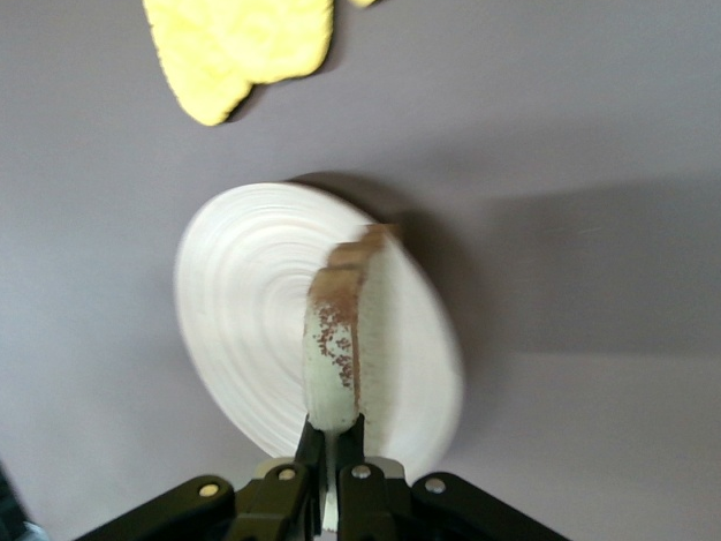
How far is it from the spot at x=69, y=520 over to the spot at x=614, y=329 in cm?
~131.6 centimeters
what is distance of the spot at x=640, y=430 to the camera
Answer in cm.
~31.4 centimeters
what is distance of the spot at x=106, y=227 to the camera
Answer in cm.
~56.5 centimeters
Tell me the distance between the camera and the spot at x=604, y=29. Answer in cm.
~24.9 centimeters
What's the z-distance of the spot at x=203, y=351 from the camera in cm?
~47.8 centimeters
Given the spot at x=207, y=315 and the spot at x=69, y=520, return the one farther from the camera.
The spot at x=69, y=520
